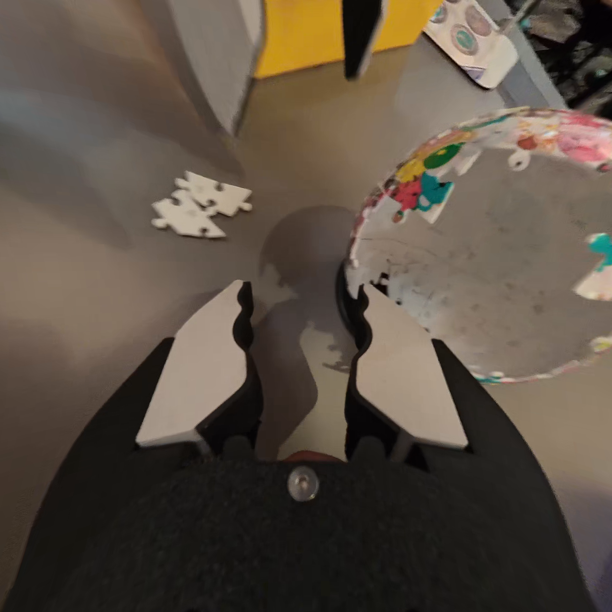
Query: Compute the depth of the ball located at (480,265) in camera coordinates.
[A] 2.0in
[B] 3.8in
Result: B
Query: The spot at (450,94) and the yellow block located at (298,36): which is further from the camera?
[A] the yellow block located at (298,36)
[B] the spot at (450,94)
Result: B
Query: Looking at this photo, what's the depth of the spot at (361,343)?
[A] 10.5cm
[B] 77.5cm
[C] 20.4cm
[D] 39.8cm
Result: A
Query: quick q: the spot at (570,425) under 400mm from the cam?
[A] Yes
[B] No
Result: A
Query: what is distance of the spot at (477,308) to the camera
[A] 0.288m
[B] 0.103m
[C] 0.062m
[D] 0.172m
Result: B
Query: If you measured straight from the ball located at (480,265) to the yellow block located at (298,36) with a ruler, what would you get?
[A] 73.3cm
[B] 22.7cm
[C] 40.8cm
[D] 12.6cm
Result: B
